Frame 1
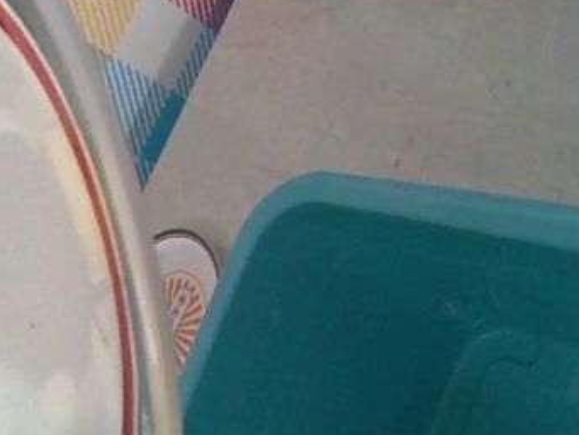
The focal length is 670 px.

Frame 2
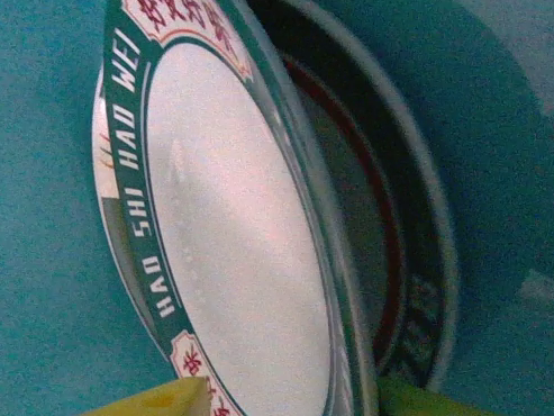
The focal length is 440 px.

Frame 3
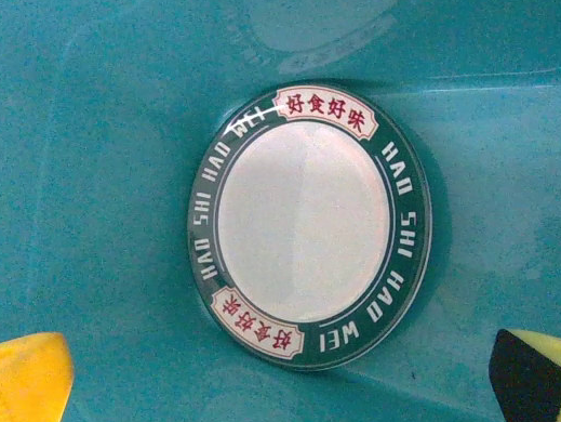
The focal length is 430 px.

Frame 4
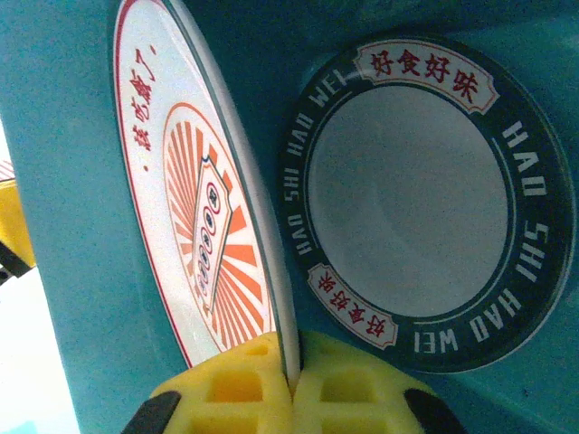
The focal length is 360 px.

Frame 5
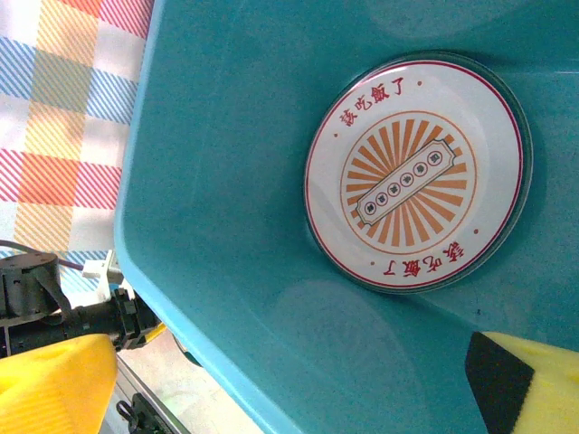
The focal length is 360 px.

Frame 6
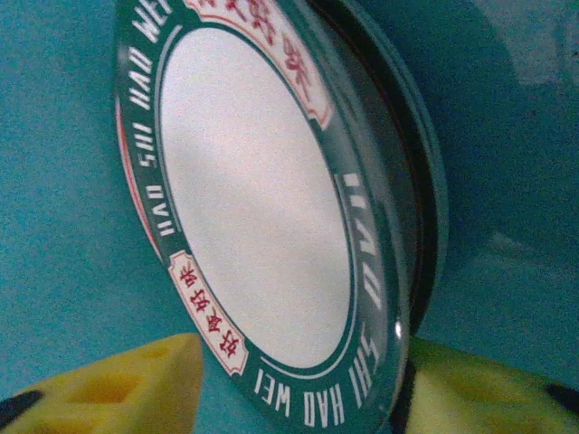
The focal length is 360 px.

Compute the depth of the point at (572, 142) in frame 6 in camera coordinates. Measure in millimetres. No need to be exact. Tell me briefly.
The point at (572, 142) in frame 6 sits about 95 mm away.
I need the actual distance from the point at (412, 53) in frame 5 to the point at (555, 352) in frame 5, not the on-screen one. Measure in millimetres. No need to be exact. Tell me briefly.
About 243 mm, straight-line.
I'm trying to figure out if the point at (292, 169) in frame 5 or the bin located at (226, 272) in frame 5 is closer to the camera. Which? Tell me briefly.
That's the bin located at (226, 272) in frame 5.
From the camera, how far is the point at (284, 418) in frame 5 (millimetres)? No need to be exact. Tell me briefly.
Approximately 130 mm.
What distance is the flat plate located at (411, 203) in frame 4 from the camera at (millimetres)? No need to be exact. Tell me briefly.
Approximately 185 mm.
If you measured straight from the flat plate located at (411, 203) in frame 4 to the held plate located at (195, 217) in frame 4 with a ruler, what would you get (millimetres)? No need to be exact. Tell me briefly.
Somewhere around 109 mm.
